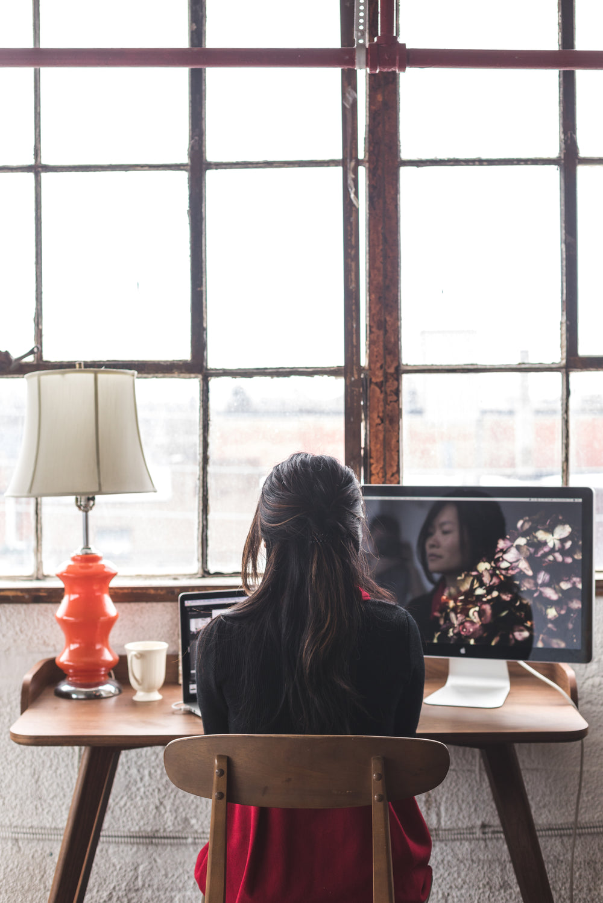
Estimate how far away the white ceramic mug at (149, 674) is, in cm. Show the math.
Endpoints: (146, 641), (146, 701)
Real span: about 14.2 cm
Apparent span = 701 - 641 = 60 px
Focal length: about 690 px
Distance = focal length * real span / apparent span = 690 * 14.2 / 60 = 163.3 cm
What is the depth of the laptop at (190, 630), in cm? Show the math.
Endpoints: (227, 588), (180, 711)
Real span: about 30.9 cm
Apparent span = sqrt((227 - 180)^2 + (711 - 588)^2) = 132 px
Distance = focal length * real span / apparent span = 690 * 30.9 / 132 = 161.5 cm
